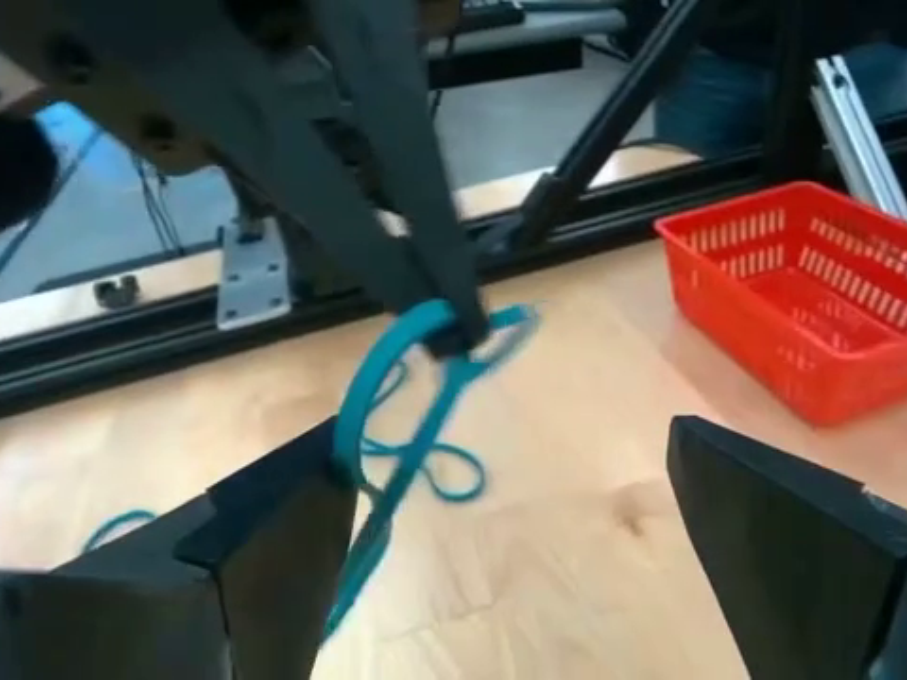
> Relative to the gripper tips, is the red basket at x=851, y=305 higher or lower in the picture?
The red basket at x=851, y=305 is higher in the picture.
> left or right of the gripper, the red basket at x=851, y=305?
Right, no doubt.
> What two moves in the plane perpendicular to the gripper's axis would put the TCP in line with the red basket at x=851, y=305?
Move the gripper 22.0 cm right and 4.5 cm down.
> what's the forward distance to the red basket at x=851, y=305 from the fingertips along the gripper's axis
Approximately 25.4 cm.
